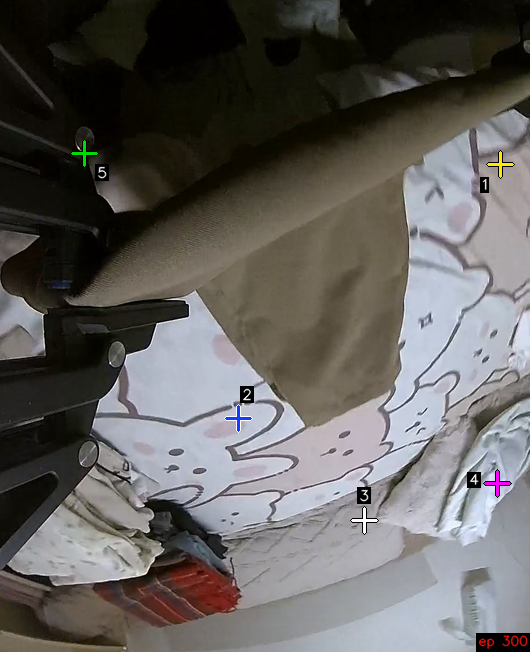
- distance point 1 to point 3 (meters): 0.891
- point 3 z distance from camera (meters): 0.770
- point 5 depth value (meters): 0.060
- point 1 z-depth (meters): 0.303
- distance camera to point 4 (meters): 0.641
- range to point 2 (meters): 0.447
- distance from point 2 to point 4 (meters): 0.762
